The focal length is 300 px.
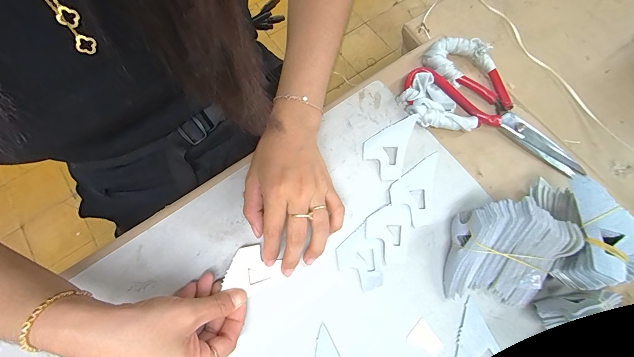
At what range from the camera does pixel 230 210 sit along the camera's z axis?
1.058 ft

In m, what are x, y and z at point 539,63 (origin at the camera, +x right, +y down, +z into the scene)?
(0.303, -0.157, 0.410)

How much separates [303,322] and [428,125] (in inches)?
9.64

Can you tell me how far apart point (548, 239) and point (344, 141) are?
0.209 metres

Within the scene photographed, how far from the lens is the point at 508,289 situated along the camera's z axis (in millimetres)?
278

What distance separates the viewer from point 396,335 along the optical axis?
10.98 inches

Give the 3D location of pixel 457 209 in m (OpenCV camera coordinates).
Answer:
(0.146, 0.033, 0.315)

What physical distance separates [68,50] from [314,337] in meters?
0.278

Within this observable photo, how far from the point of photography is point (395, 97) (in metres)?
0.356

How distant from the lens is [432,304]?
286 mm

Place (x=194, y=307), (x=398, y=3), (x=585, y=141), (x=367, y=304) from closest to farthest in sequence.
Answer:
(x=194, y=307) < (x=367, y=304) < (x=585, y=141) < (x=398, y=3)

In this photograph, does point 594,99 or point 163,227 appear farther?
point 594,99

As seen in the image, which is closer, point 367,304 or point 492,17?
point 367,304

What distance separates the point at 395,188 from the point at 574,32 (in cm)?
36.5

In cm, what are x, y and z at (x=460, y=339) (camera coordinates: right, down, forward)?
(13.0, 14.6, 27.4)

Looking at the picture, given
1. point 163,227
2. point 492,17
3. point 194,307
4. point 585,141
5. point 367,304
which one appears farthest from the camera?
point 492,17

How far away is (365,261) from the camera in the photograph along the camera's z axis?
0.299 m

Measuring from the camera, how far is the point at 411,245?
11.96 inches

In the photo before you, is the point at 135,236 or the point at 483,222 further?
the point at 135,236

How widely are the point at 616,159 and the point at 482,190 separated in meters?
0.191

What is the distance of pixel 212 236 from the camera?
0.314 meters

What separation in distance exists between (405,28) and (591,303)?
1.276 feet

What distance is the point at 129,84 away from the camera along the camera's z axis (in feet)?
0.628
